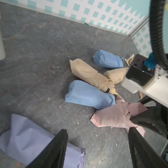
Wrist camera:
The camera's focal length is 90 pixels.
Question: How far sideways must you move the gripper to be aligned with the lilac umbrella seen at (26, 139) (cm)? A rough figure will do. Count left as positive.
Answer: 13

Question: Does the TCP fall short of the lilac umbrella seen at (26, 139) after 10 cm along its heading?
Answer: No.

